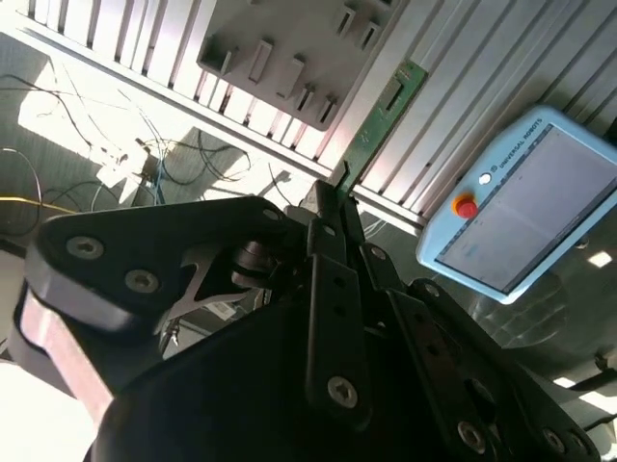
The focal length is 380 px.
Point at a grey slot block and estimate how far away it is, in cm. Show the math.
Position in the image: (264, 48)
Edge pixels: (251, 80), (267, 42)
Size in pixels = √((267 − 251)² + (80 − 42)²) = 41 px
Real size ≈ 5.4 cm
Distance = focal length × real size ÷ size in pixels = 380 × 5.4 ÷ 41 = 50.0 cm
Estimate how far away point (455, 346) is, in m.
0.106
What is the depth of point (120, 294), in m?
0.070
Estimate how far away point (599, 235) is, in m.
1.550
